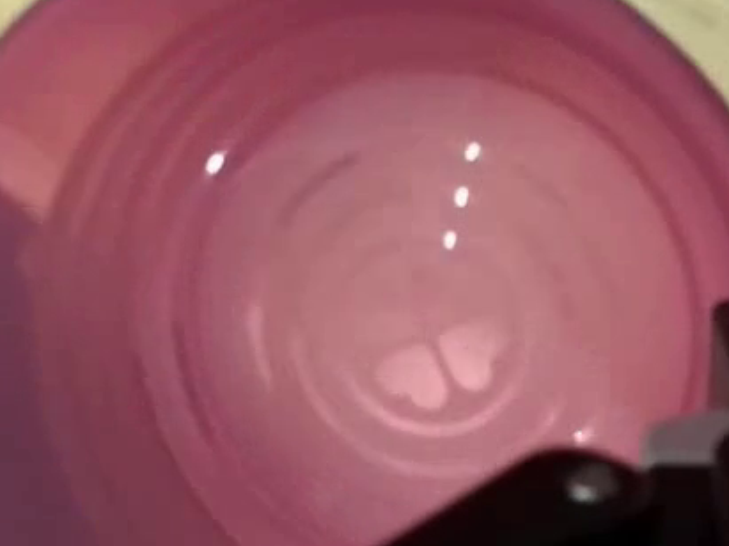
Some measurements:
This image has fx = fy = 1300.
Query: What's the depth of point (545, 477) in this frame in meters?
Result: Roughly 0.117 metres.
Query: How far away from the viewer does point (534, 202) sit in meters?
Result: Roughly 0.186 metres.
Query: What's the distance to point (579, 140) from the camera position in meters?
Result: Maybe 0.181 metres.
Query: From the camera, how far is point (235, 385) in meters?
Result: It's roughly 0.203 metres from the lens.
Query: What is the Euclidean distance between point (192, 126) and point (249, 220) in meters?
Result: roughly 0.017 metres
